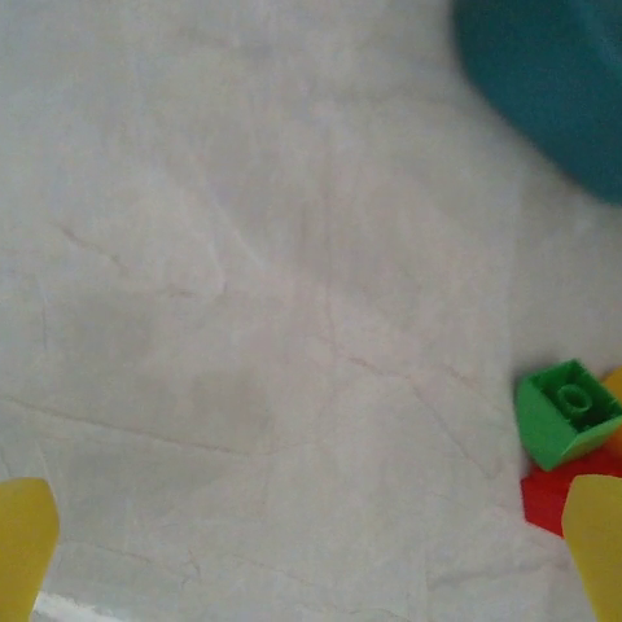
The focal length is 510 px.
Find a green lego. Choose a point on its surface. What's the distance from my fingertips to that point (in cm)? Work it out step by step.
Where the fingertips would meet: at (309, 505), depth ~ 9.3 cm
Green lego: at (569, 414), depth ~ 20.8 cm
Forward = object depth - fingertip depth = 20.8 - 9.3 = 11.5 cm
Right of the fingertips ~ 10.8 cm
Down from the fingertips ~ 0.7 cm
Straight-line distance = sqrt(forward**2 + right**2 + down**2) = sqrt(11.5**2 + 10.8**2 + 0.7**2) = 15.8 cm
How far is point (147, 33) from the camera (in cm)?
17.1
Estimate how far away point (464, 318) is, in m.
0.215
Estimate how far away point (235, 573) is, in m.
0.176
